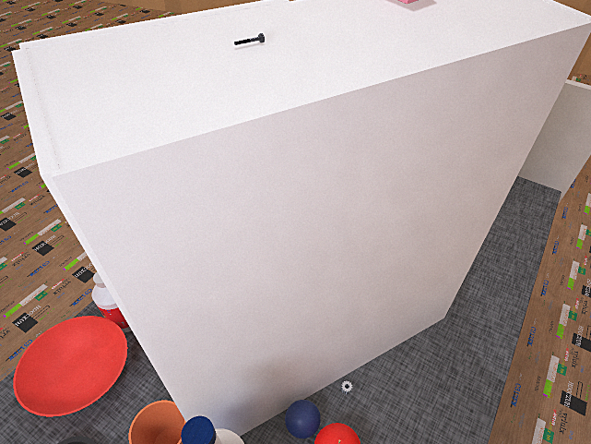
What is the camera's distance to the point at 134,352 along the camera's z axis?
767mm

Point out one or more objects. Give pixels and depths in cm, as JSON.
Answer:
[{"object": "bowl", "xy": [70, 366], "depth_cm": 74.7}, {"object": "ball", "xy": [302, 419], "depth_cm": 63.0}]

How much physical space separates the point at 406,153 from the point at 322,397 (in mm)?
488

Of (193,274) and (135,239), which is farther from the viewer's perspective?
(193,274)

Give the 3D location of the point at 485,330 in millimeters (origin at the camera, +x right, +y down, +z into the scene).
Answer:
(370, 211, 790)

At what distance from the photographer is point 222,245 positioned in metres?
0.34

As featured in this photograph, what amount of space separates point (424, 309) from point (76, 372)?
2.024 ft

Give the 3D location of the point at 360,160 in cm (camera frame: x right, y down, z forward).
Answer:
(5.7, -5.3, 36.0)

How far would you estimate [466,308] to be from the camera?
2.703 feet

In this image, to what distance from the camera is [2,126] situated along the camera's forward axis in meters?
2.35

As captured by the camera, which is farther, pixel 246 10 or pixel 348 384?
pixel 348 384

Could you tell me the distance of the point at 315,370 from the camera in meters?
0.64

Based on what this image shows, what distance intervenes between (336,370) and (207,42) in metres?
0.54

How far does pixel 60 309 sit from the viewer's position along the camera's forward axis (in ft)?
5.11

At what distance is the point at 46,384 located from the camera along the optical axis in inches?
28.31

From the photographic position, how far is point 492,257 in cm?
91.4

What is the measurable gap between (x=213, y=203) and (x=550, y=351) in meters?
1.55
